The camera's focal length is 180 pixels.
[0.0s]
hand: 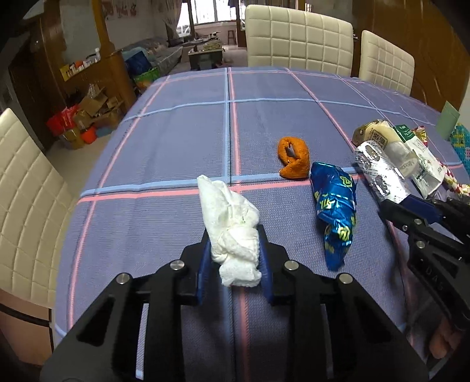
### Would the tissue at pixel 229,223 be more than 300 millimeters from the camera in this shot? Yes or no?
no

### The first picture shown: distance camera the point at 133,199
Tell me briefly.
161 millimeters or so.

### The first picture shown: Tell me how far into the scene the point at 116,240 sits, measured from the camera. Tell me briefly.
About 135 millimeters from the camera.

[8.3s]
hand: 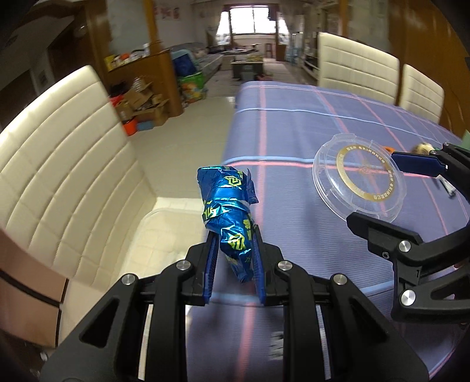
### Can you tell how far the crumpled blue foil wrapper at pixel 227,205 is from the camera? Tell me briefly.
108 millimeters from the camera.

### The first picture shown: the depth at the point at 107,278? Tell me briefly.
112 millimeters or so.

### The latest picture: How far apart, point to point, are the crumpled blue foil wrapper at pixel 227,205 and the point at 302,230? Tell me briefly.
Close to 97 millimeters.

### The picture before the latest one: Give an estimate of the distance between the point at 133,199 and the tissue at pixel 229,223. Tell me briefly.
Estimated: 111 millimeters.

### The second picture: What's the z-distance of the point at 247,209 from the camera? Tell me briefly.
It's 113 millimeters away.

